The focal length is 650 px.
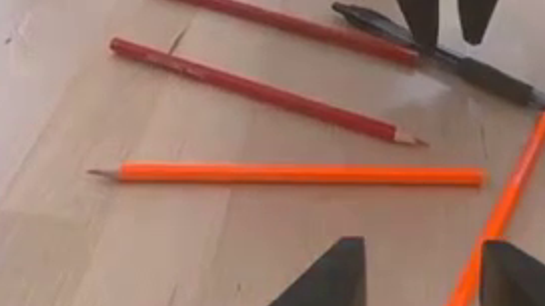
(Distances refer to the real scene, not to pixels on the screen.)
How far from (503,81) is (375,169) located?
0.094 metres

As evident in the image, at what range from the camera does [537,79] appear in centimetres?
33.9

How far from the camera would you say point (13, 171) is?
0.993 feet

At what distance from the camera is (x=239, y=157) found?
11.96 inches

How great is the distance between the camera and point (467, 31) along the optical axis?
13.19 inches

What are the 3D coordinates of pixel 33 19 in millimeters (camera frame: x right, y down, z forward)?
(-132, -75, 389)

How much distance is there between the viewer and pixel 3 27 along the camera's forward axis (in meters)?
0.384

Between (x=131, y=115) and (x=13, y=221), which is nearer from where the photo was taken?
(x=13, y=221)

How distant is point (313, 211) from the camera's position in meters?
0.279

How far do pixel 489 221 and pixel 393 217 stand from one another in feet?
0.135

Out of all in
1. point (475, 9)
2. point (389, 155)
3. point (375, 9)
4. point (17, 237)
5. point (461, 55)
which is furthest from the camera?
point (375, 9)

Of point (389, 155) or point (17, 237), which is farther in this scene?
point (389, 155)

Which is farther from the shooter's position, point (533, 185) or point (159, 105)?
point (159, 105)

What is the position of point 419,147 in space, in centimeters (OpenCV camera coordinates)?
(7.0, -0.3, 30.5)

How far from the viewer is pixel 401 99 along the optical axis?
0.330 m

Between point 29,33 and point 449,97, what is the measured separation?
231mm

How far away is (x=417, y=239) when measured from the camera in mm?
266

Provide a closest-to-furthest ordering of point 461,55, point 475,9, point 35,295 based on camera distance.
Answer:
1. point 35,295
2. point 475,9
3. point 461,55

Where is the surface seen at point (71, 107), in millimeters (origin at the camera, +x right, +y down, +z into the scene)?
(-96, -22, 333)

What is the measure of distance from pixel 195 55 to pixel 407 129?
0.123 meters

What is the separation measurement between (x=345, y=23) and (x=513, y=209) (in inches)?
6.24

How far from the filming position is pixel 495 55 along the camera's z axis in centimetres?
35.4

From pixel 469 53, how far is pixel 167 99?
16.5 centimetres
